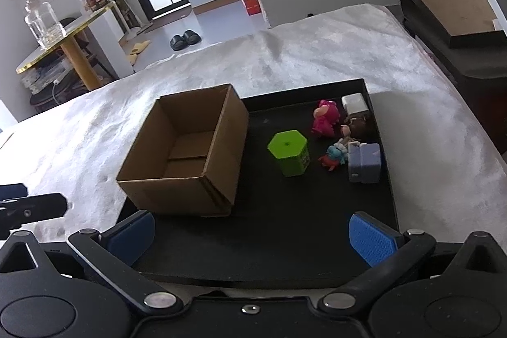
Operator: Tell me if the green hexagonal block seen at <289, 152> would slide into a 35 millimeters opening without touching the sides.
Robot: No
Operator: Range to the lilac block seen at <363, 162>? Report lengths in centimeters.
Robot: Approx. 34.9 centimeters
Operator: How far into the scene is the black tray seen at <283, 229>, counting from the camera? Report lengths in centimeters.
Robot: Approx. 36.1 centimeters
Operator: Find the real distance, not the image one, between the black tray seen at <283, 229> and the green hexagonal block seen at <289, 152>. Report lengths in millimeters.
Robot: Approx. 100 millimeters
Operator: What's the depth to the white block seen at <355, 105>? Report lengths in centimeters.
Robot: Approx. 44.8 centimeters
